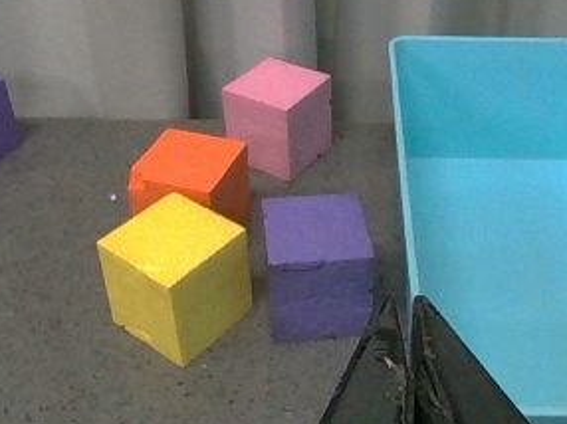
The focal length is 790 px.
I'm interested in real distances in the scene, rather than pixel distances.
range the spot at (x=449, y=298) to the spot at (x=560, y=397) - 8.8 centimeters
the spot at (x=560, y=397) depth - 42.1 centimeters
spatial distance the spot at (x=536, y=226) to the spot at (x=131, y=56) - 33.7 centimeters
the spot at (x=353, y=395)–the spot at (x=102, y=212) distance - 50.1 centimeters
